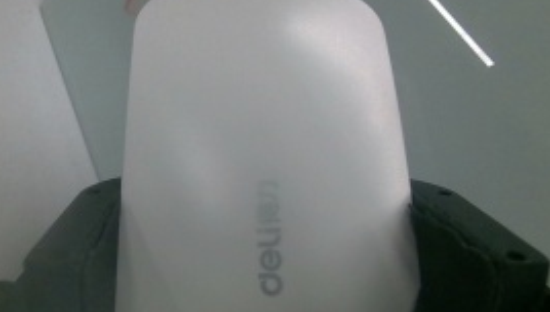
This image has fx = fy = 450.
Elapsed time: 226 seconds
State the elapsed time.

226 seconds

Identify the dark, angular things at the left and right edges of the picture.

They look like the fingers of a gripper.

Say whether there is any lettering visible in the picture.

Yes, there is lettering visible.

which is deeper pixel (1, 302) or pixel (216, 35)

pixel (216, 35)

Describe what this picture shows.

A smooth pale object with rounded corners and grey lettering sits between two dark gripper fingers, above a grey-green surface.

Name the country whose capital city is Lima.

Peru

